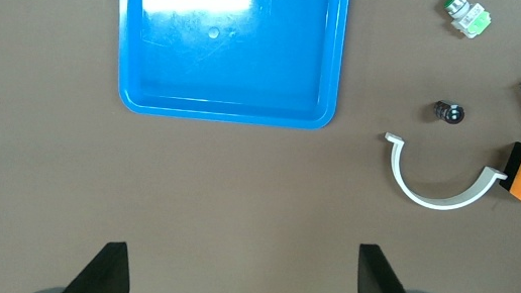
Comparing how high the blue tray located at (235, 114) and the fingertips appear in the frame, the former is higher.
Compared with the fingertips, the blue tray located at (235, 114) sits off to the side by 4 cm to the left.
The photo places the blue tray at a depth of 60 cm.
